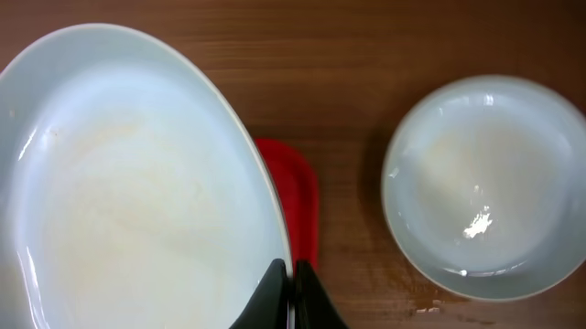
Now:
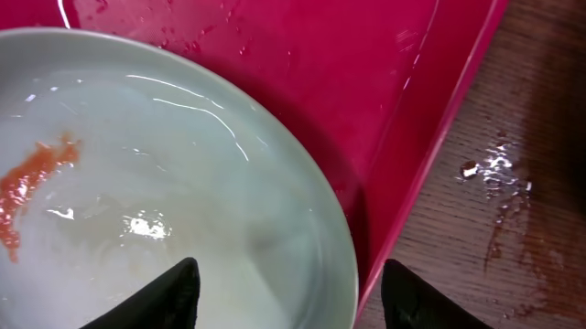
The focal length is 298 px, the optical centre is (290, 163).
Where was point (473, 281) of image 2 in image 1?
[376, 304]
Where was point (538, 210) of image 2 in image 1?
[388, 257]
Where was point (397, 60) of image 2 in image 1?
[297, 212]
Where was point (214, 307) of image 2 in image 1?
out of view
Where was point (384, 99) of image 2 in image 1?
[297, 227]
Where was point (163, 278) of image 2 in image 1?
on the gripper
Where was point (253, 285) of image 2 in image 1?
out of view
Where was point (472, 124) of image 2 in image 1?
[339, 227]
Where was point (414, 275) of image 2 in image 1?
on the gripper
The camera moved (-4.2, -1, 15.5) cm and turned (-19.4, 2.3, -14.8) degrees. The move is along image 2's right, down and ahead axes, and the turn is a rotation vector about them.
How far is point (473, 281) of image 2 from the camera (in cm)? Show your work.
Match in image 1: (376, 304)
Lens distortion: small
With the camera's turn undone = (376, 304) rotated by (19.4, -2.3, 14.8) degrees = (333, 208)
Shift in x = 333 - 473 = -140 px
Pixels from centre = 333 - 290 = 43 px
Depth = (focal length × move right - pixels from centre × move ahead) / shift = (298 × (-4.2) - 43 × 15.5) / (-140) = (-1251.6 - 666.5) / (-140) = -1918.1 / (-140) = 13.7 cm
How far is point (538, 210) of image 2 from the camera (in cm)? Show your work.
Match in image 1: (388, 257)
Lens distortion: small
With the camera's turn undone = (388, 257) rotated by (19.4, -2.3, 14.8) degrees = (357, 172)
Shift in x = 357 - 538 = -181 px
Pixels from centre = 357 - 290 = 67 px
Depth = (focal length × move right - pixels from centre × move ahead) / shift = (298 × (-4.2) - 67 × 15.5) / (-181) = (-1251.6 - 1038.5) / (-181) = -2290.1 / (-181) = 12.7 cm
